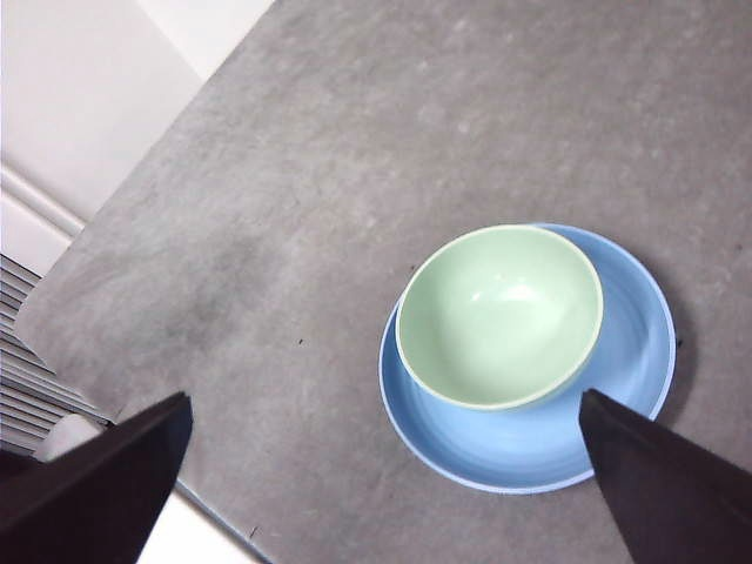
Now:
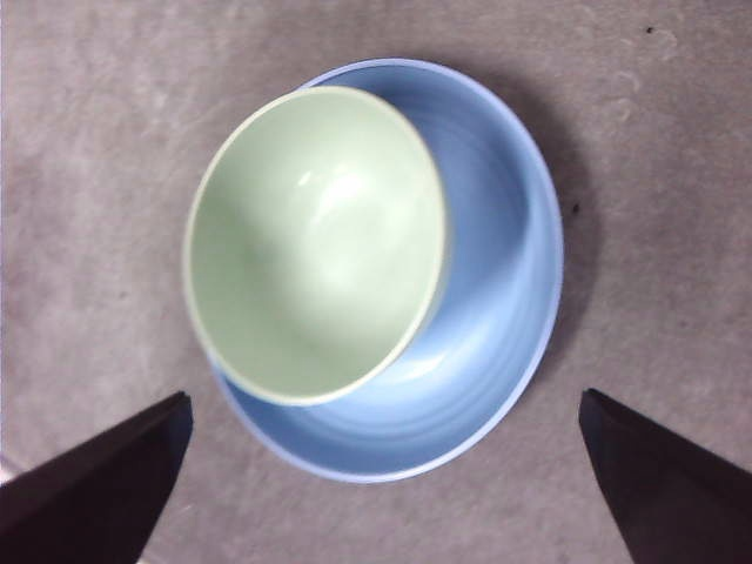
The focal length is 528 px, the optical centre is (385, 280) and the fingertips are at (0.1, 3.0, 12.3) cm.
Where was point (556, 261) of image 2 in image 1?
[667, 367]
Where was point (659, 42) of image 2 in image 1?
[745, 255]
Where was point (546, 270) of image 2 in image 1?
[659, 373]
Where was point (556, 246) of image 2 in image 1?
[668, 357]
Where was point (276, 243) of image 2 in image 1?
[450, 321]
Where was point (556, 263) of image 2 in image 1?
[667, 368]
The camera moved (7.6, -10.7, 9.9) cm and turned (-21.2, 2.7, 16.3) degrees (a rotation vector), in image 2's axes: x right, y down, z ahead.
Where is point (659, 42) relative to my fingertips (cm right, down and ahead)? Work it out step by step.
In image 1: (745, 255)
Lens distortion: small
With the camera's turn undone = (745, 255) rotated by (21.2, -2.7, -16.3) degrees = (701, -59)
Disparity in y = -59 − 42 = -101 px
Pixels from centre = -59 − 280 = -339 px
Depth = (focal length × move down − pixels from centre × move ahead) ÷ disparity = (528 × (-10.7) − (-339) × 9.9) ÷ (-101) = (-5649.6 − (-3356.1)) ÷ (-101) = -2293.5 ÷ (-101) = 22.7 cm
Right of the camera = (x − centre x) × depth ÷ focal length = (659 − 385) × 22.7 ÷ 528 = 11.8 cm
Down from the camera = (y − centre y) × depth ÷ focal length = (42 − 280) × 22.7 ÷ 528 = -10.2 cm
Offset = (right, down, depth) − fingertips = (11.8, -10.2, 22.7) − (0.1, 3.0, 12.3) = (11.7, -13.2, 10.4) cm
Between the fingers? no
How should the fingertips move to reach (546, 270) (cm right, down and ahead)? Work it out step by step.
In image 1: (659, 373)
Lens distortion: small
With the camera's turn undone = (659, 373) rotated by (21.2, -2.7, -16.3) degrees = (623, 99)
Disparity in y = 99 − 270 = -171 px
Pixels from centre = 99 − 280 = -181 px
Depth = (focal length × move down − pixels from centre × move ahead) ÷ disparity = (528 × (-10.7) − (-181) × 9.9) ÷ (-171) = (-5649.6 − (-1791.9)) ÷ (-171) = -3857.7 ÷ (-171) = 22.6 cm
Right of the camera = (x − centre x) × depth ÷ focal length = (546 − 385) × 22.6 ÷ 528 = 6.9 cm
Down from the camera = (y − centre y) × depth ÷ focal length = (270 − 280) × 22.6 ÷ 528 = -0.4 cm
Offset = (right, down, depth) − fingertips = (6.9, -0.4, 22.6) − (0.1, 3.0, 12.3) = (6.8, -3.4, 10.3) cm
Between the fingers? no
